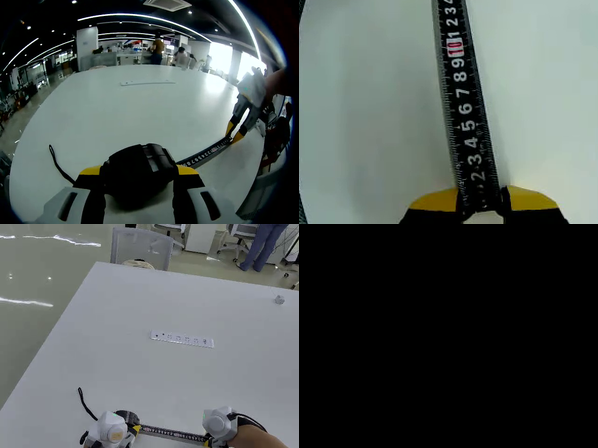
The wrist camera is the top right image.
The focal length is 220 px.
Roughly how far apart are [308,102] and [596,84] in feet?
0.78

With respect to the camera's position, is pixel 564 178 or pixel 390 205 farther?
pixel 390 205

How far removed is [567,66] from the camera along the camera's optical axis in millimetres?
128

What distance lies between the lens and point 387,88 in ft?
0.51

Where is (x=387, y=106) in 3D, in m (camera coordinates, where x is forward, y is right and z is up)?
(0.152, -0.044, 0.003)

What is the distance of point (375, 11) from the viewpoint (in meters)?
0.17

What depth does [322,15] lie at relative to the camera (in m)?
0.18

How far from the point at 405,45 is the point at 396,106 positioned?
46 mm

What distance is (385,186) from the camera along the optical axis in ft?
0.48

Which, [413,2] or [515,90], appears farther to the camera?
[413,2]

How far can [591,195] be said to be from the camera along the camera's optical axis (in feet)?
0.38

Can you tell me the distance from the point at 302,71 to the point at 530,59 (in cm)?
20.7

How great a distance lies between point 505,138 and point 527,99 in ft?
0.09

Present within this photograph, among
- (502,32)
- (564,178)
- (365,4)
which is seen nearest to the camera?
(564,178)

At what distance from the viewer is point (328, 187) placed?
0.513 feet

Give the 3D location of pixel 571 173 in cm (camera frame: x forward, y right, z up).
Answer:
(12.0, 7.6, -4.2)

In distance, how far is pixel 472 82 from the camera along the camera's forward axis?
12.9 cm

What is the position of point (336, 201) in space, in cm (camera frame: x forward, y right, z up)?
(15.3, -9.6, -7.5)

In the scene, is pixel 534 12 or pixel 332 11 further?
pixel 332 11

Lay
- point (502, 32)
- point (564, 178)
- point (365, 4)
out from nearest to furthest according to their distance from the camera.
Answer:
point (564, 178)
point (502, 32)
point (365, 4)

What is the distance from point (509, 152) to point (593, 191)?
6.6 cm

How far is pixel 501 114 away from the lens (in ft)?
0.44

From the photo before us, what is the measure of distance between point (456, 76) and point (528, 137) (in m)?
0.06
